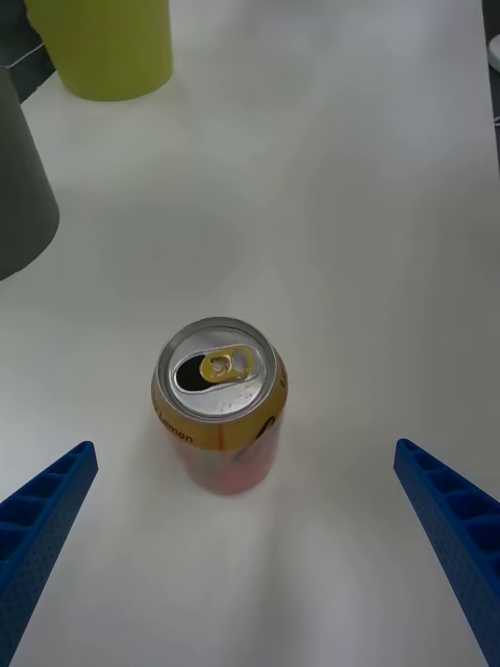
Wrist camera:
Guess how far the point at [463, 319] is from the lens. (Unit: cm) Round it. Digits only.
35

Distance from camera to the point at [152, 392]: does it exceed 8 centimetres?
Yes.

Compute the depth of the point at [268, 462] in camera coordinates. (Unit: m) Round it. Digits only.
0.25

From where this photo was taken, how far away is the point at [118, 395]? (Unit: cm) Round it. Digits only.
31

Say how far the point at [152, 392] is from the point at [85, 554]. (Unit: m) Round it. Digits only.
0.14

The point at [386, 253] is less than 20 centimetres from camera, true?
No.

